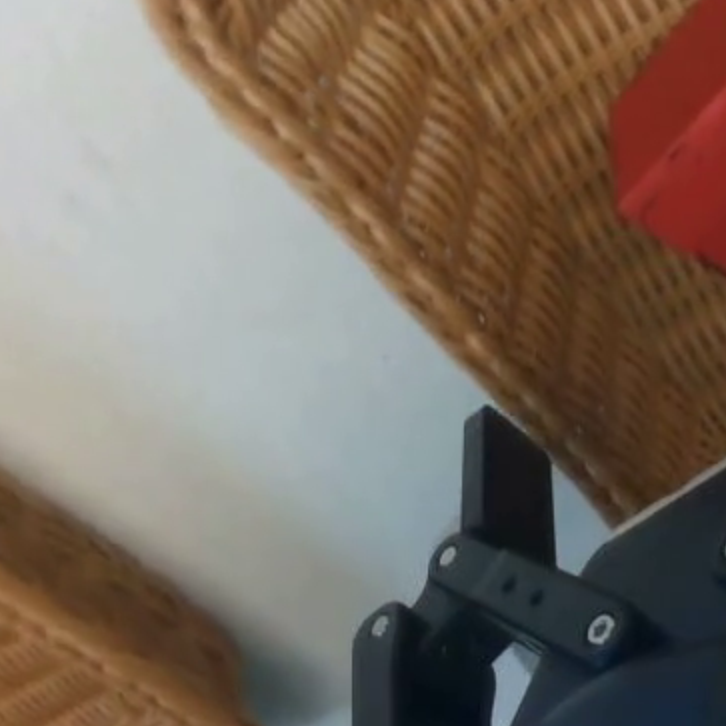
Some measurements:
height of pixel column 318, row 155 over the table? 6.5 cm
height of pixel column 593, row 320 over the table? 2.6 cm
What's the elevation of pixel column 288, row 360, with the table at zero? 0.0 cm
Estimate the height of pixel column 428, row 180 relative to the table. 4.3 cm
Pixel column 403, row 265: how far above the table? 6.5 cm
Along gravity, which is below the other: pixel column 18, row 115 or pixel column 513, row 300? pixel column 18, row 115
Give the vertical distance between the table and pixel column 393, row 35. 1.7 cm
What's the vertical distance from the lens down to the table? 31.3 cm
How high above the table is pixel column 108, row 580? 2.3 cm
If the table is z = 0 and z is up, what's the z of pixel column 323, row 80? 4.6 cm
